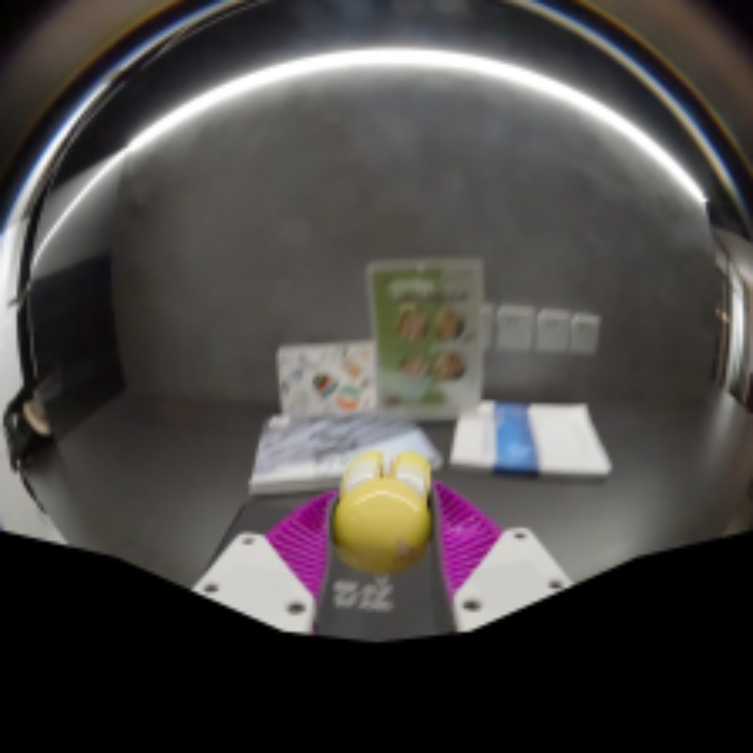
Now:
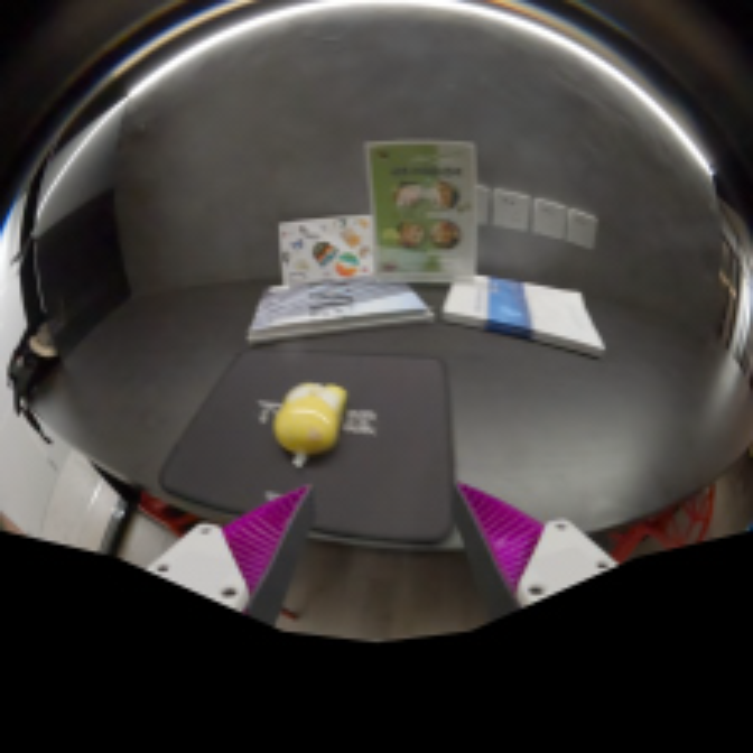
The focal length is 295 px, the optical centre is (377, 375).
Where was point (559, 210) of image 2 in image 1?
[563, 320]
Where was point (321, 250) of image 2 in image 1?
[321, 381]
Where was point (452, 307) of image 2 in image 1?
[459, 452]
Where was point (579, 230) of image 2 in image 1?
[582, 337]
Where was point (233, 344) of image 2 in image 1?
[235, 489]
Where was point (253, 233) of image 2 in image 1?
[251, 353]
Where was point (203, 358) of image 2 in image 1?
[204, 500]
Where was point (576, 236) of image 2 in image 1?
[579, 345]
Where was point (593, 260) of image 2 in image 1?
[596, 365]
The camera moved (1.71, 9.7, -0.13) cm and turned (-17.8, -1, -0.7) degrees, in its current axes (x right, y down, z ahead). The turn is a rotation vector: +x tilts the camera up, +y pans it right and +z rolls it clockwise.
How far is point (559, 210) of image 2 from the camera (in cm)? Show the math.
In image 1: (563, 320)
Lens distortion: too large to triangulate
Depth: about 51.0 cm
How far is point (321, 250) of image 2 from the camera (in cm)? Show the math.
In image 1: (321, 381)
Lens distortion: too large to triangulate
Depth: about 61.3 cm
